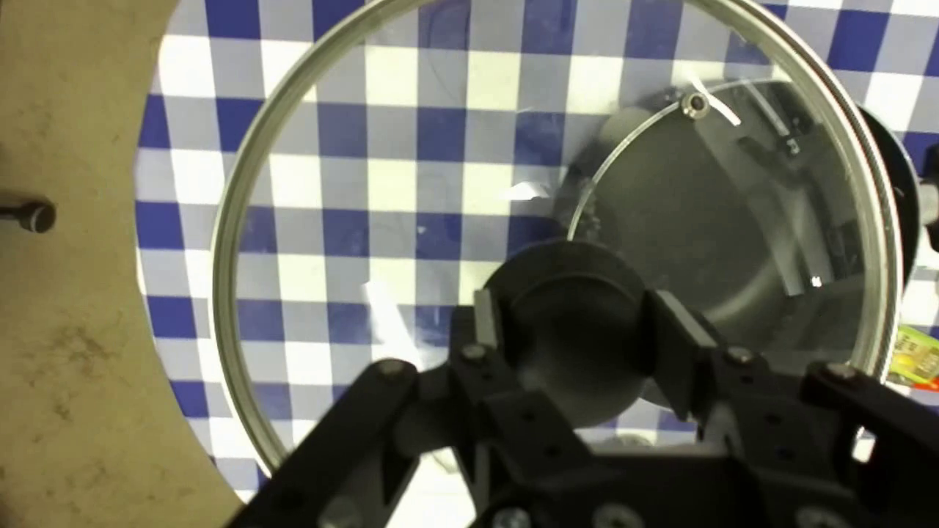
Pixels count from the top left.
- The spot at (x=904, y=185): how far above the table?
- 10.2 centimeters.
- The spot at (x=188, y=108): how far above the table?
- 0.0 centimeters.
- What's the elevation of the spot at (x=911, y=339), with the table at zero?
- 1.6 centimeters.
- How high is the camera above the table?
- 45.7 centimeters.
